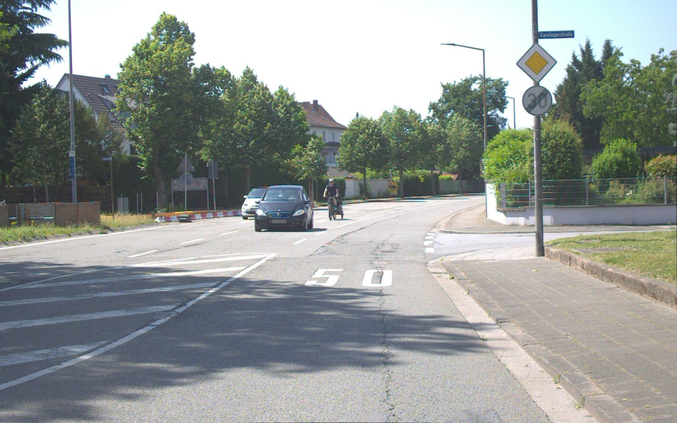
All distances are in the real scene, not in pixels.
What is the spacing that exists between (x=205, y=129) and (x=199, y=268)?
158ft

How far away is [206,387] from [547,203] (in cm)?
3355

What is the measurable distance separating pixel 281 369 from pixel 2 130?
5330cm

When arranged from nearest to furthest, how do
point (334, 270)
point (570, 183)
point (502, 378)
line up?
point (502, 378)
point (334, 270)
point (570, 183)

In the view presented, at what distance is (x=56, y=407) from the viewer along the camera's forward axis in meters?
8.51

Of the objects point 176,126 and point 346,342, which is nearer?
point 346,342

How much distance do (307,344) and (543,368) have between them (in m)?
2.54

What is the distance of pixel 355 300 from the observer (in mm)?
17047

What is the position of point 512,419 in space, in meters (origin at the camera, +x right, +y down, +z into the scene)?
(1.20, 1.44, 8.25)

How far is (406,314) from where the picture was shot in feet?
49.9

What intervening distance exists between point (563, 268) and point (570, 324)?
834 centimetres

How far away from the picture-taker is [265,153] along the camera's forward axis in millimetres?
77991

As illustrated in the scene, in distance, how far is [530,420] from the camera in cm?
830

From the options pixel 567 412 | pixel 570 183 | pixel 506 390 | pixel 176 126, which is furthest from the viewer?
pixel 176 126

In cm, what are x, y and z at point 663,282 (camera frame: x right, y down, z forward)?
(402, 92, 1481)

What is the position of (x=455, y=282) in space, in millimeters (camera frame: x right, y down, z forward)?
(2034, 1271, 20624)

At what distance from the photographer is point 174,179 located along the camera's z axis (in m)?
68.9

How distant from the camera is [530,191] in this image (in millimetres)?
41172

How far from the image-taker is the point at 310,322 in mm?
14151

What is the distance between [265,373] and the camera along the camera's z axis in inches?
400

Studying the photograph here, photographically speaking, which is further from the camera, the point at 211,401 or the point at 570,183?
the point at 570,183

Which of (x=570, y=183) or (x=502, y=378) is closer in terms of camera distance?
(x=502, y=378)

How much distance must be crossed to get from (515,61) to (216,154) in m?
55.8
